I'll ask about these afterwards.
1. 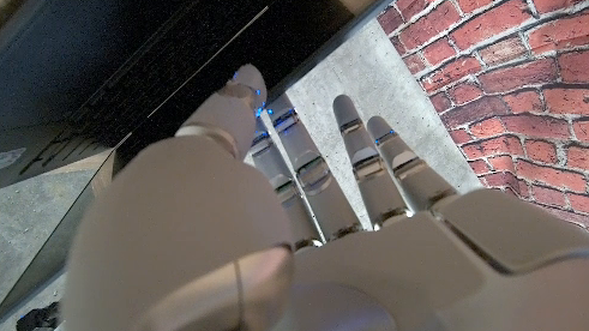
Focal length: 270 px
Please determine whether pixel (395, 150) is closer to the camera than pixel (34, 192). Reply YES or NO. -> YES.
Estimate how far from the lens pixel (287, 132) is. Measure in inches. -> Roughly 5.5 inches.
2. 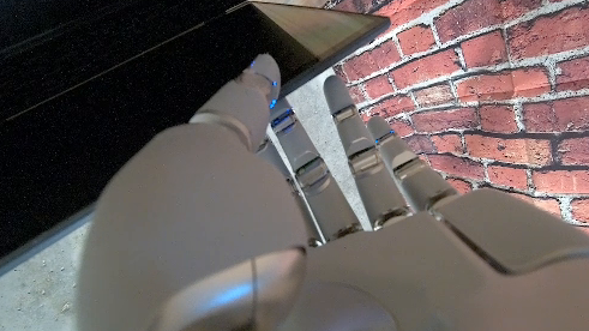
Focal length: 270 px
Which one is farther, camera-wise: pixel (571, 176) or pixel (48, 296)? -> Pixel (48, 296).
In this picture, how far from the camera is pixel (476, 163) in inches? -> Roughly 25.7 inches.
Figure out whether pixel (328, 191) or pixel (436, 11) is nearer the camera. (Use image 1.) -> Pixel (328, 191).
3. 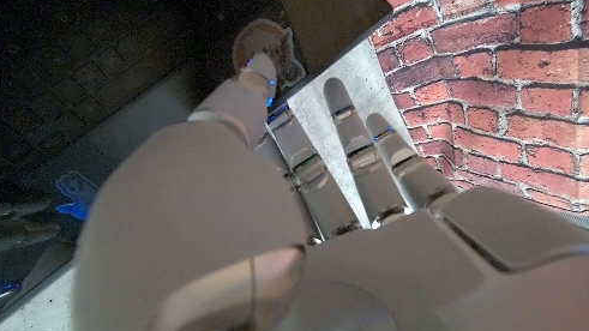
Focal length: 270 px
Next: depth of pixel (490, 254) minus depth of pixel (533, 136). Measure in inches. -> Roughly -19.3 inches.
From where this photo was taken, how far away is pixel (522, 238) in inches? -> Roughly 2.3 inches.
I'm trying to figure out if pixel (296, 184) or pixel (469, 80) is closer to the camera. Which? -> Pixel (296, 184).
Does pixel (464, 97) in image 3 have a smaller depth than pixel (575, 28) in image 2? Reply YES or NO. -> NO.
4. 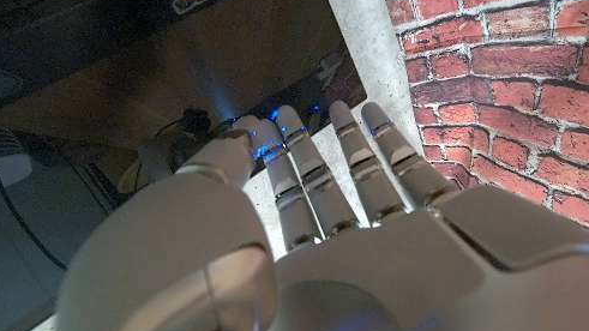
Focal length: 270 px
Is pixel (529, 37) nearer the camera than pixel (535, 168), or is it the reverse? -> Pixel (529, 37).
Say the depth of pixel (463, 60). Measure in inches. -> Roughly 22.8 inches.
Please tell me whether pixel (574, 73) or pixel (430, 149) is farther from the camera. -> Pixel (430, 149).
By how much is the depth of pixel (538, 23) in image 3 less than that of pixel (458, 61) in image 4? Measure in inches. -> 6.0 inches.
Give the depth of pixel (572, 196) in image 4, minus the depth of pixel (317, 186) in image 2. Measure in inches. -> 14.3 inches.
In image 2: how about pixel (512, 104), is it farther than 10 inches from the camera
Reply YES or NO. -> YES.
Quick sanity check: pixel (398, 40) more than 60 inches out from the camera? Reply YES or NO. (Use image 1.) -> NO.
